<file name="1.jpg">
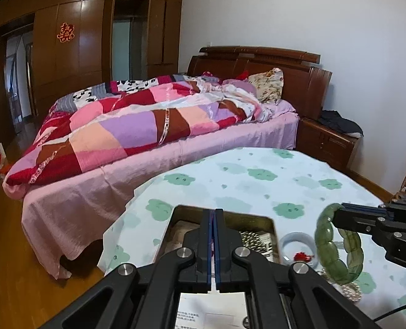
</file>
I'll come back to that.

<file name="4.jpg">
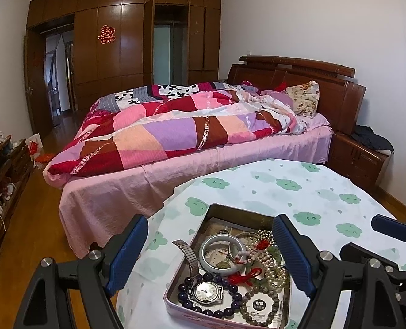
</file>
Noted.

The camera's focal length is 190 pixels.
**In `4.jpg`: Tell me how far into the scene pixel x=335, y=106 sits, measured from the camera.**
around 4.4 feet

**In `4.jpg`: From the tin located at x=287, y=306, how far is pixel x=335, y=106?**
around 5.7 feet

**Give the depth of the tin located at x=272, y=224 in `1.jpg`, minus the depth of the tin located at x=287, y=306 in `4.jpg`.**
0.3 feet

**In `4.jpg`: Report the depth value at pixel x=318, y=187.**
around 1.4 feet

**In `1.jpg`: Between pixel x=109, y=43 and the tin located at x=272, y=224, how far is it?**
around 10.1 feet

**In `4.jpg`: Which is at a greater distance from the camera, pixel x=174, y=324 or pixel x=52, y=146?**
pixel x=52, y=146

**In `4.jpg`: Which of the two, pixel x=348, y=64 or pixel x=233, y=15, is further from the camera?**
pixel x=233, y=15

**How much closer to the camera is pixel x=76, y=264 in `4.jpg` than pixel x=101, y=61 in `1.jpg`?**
7.7 feet

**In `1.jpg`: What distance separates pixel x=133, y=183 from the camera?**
around 2.4 feet

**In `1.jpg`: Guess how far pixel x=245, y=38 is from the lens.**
around 6.5 feet

